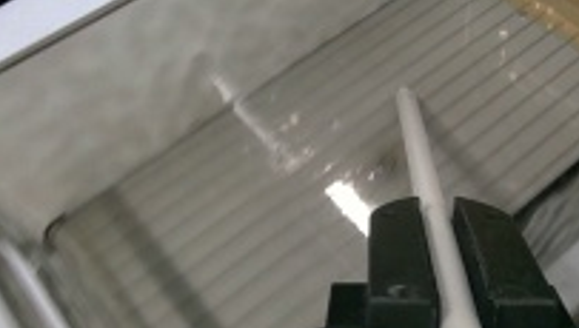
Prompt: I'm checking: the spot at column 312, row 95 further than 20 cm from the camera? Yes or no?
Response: Yes

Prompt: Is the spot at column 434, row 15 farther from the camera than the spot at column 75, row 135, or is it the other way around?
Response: spot at column 434, row 15

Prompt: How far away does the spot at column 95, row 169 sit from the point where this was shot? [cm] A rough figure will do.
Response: 27

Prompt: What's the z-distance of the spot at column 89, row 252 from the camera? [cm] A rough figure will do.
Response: 26

